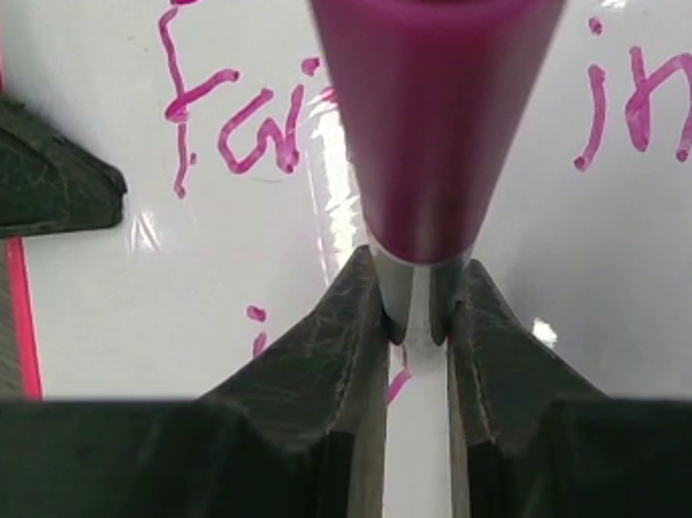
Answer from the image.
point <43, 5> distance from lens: 21.8 centimetres
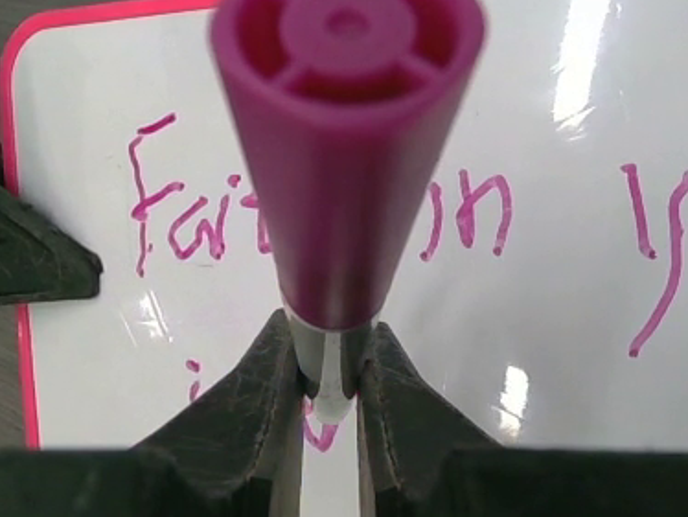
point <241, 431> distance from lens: 8.5 centimetres
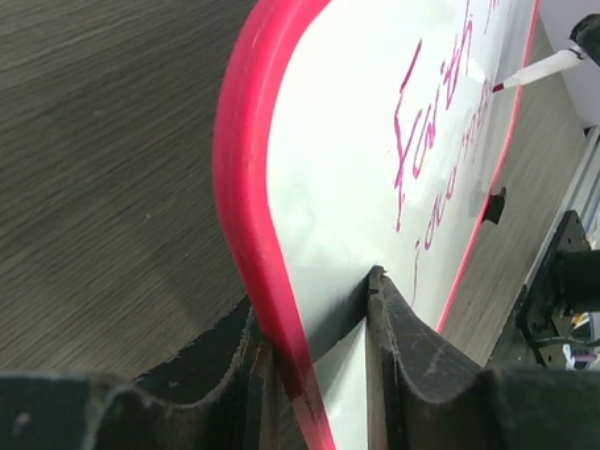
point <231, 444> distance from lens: 6.5 centimetres
